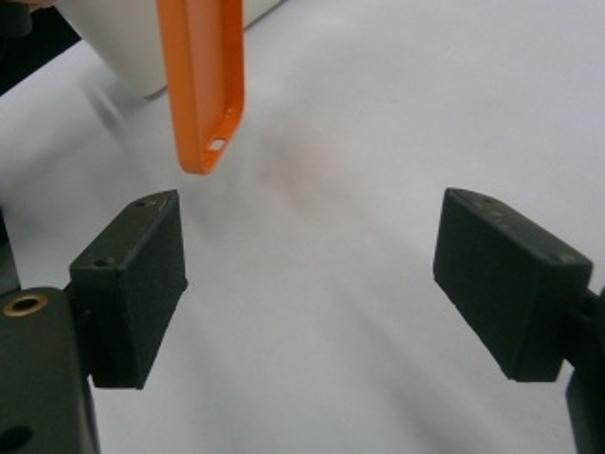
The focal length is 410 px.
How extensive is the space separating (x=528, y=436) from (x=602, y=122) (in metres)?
0.146

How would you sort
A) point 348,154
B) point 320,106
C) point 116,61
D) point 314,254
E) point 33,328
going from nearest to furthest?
point 33,328, point 314,254, point 348,154, point 320,106, point 116,61

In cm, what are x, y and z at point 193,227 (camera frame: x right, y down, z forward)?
(-6.5, 0.1, 24.1)

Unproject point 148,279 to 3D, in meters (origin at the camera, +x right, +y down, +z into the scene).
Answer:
(-0.031, 0.010, 0.080)

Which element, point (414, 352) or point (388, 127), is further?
point (388, 127)

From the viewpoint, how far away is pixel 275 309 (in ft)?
0.631

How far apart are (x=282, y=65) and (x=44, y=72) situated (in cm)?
33.7

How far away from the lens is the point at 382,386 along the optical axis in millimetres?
158

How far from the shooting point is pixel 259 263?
0.690 ft

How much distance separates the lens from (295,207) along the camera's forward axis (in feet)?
0.737

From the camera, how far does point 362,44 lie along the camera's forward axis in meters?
0.293

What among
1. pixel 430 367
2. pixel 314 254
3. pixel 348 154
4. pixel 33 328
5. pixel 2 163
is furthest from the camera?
pixel 2 163

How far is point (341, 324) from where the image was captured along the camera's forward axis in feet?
0.585

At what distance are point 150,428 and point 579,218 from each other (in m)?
0.202

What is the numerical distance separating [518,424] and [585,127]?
0.139 m

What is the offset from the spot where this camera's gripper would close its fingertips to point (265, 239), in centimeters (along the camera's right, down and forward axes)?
(-2.3, 0.0, 10.6)

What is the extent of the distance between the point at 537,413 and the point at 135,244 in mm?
139

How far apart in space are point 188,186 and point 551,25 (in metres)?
0.236

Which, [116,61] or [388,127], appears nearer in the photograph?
[388,127]

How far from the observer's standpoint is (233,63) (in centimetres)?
21.3

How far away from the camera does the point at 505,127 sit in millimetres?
212

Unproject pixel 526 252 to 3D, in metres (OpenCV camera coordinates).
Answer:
(0.040, 0.005, 0.076)

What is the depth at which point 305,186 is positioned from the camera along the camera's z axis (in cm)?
23.1

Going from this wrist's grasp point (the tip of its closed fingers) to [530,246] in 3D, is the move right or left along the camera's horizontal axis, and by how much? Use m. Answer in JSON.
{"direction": "right", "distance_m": 0.038}

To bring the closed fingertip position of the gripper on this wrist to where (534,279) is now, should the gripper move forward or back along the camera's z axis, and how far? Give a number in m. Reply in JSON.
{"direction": "back", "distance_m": 0.039}

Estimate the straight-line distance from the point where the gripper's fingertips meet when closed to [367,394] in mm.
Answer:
77

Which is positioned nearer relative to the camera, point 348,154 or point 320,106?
point 348,154
